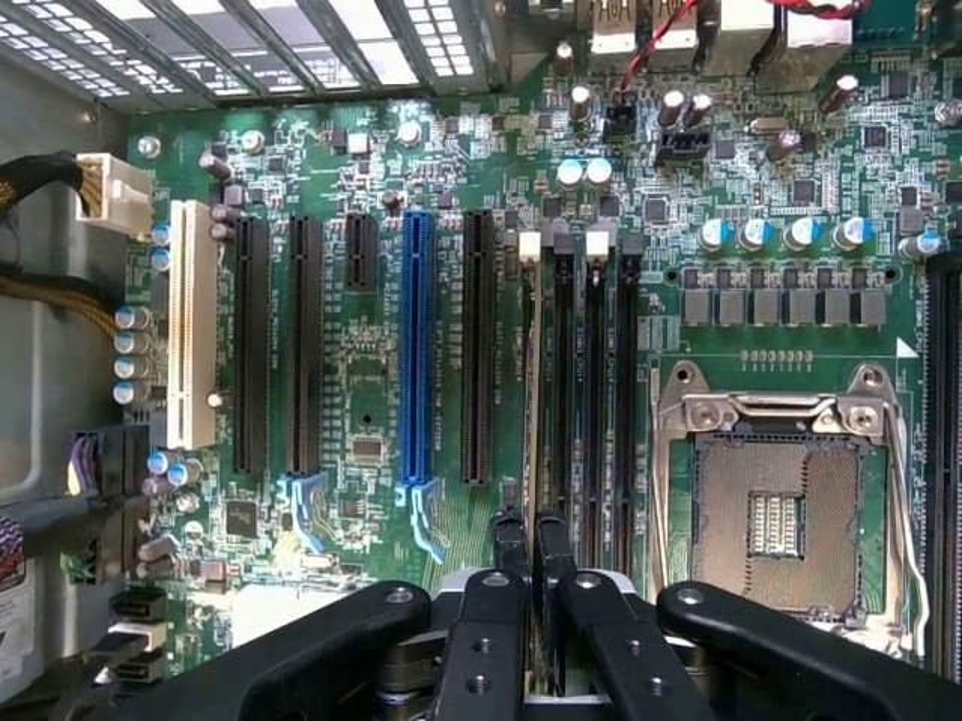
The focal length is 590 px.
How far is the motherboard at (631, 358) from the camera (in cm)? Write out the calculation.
Real size ≈ 26.6 cm
Opposite edges: (128, 365), (926, 354)
Size in pixels = √((926 - 128)² + (365 - 354)²) = 798 px
Depth = focal length × real size / size in pixels = 590 × 26.6 / 798 = 19.7 cm
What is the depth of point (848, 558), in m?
0.182
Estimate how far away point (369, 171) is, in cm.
20.7
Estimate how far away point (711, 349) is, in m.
0.190
